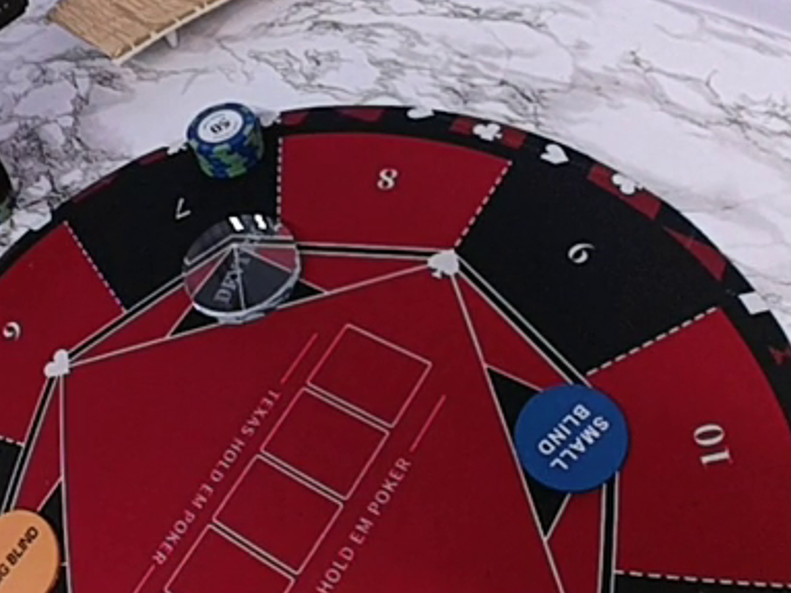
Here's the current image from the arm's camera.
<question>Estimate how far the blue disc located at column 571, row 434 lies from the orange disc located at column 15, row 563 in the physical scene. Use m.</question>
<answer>0.255 m</answer>
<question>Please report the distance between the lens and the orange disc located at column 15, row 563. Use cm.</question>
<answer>27.5 cm</answer>
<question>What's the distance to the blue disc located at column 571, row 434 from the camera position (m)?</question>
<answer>0.290 m</answer>
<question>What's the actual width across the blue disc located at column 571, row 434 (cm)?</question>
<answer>4.8 cm</answer>
